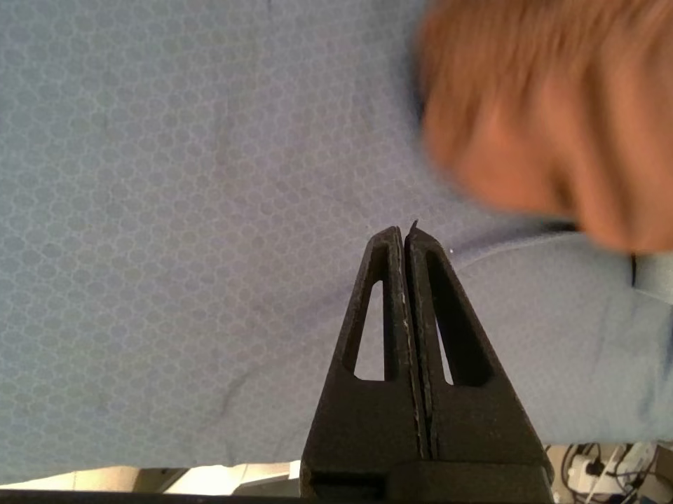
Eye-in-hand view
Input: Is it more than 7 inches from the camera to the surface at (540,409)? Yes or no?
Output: Yes
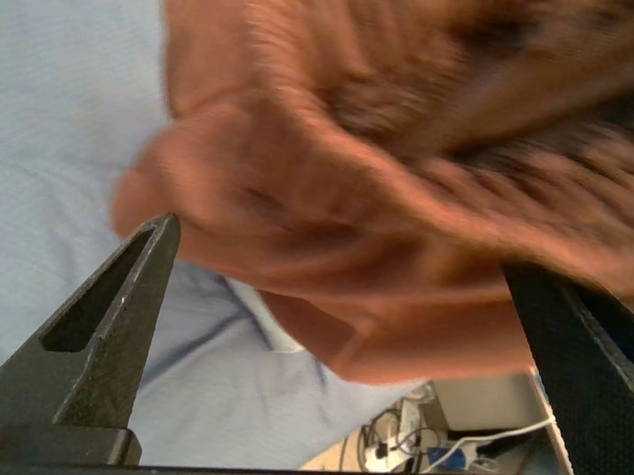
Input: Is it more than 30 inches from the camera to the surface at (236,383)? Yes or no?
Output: No
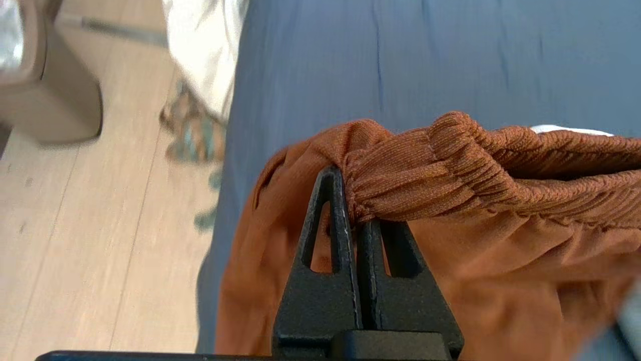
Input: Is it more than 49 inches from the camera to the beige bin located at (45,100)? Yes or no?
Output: No
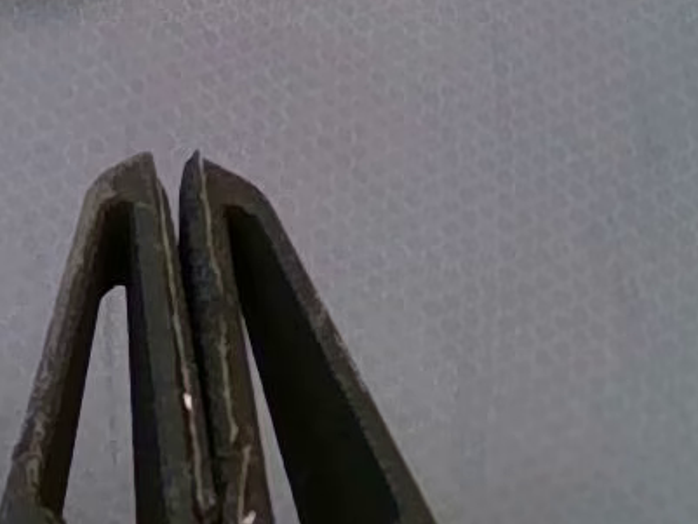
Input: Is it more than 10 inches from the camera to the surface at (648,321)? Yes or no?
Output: Yes
